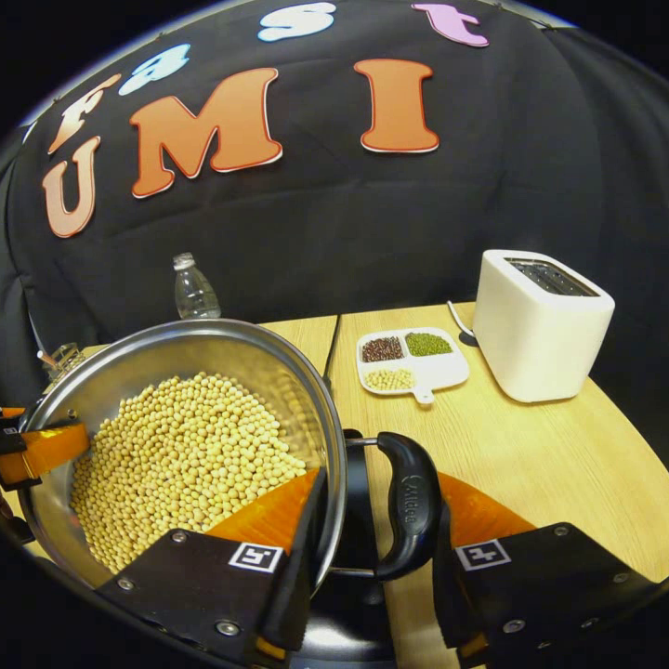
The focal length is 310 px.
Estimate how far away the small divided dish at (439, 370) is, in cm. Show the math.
Physical span ≈ 16.5 cm
Edge pixels: (357, 370), (467, 362)
Apparent span = √((467 − 357)² + (370 − 362)²) = 110 px
Depth = focal length × physical span / apparent span = 310 × 16.5 / 110 = 46.5 cm
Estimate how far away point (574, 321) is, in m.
0.27
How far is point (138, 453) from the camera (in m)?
0.18
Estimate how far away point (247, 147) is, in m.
0.42
